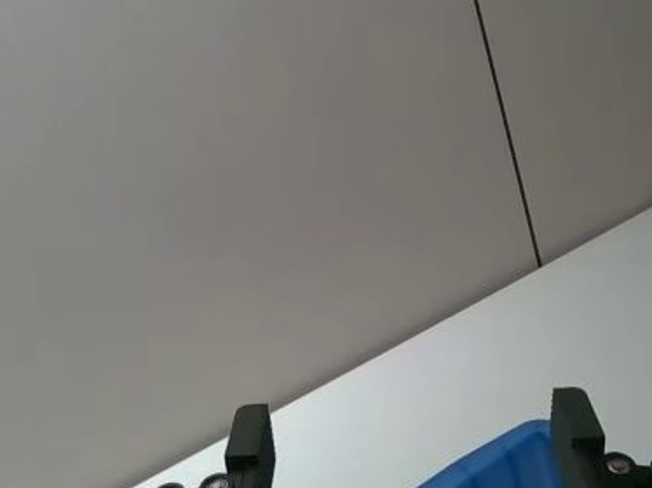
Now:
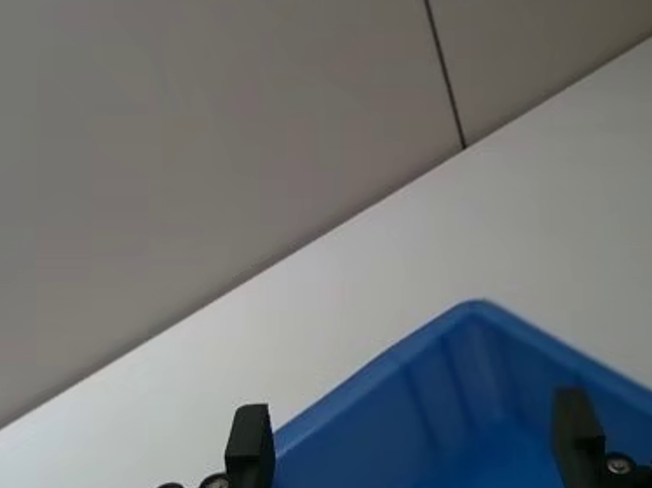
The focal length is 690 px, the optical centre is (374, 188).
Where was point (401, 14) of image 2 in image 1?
[482, 141]
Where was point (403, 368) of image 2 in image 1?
[471, 480]
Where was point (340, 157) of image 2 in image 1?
[420, 271]
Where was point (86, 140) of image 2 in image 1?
[196, 246]
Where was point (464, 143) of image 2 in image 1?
[540, 261]
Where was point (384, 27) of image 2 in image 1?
[466, 152]
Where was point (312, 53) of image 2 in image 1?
[399, 175]
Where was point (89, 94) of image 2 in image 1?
[203, 207]
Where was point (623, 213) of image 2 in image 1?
out of view
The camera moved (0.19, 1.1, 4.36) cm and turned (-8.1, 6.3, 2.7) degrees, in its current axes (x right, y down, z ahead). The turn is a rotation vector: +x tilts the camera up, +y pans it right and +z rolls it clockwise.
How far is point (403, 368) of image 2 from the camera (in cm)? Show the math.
Match in image 1: (471, 480)
Lens distortion: small
Without the rotation = (471, 480) rotated by (8.1, -6.3, -2.7) degrees = (402, 366)
Disparity in y = 366 − 368 = -2 px, too small to triangulate
Depth ≈ 29.6 cm
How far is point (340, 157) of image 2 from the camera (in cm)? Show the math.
Match in image 1: (420, 271)
Lens distortion: small
Without the rotation = (420, 271) rotated by (8.1, -6.3, -2.7) degrees = (345, 172)
Disparity in y = 172 − 157 = 15 px
Pixels from centre = 172 − 188 = -16 px
Depth = (focal length × move down − pixels from centre × move ahead) / disparity = (690 × 1.1 − (-16) × 4.36) / 15 = (759 − (-69.76)) / 15 = 828.76 / 15 = 55.3 cm
